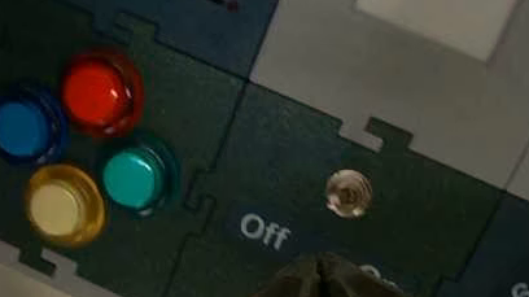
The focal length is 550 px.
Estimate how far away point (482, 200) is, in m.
0.203
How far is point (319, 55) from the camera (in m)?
0.201
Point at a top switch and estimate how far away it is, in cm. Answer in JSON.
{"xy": [345, 191], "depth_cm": 20.8}
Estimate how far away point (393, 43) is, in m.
0.197
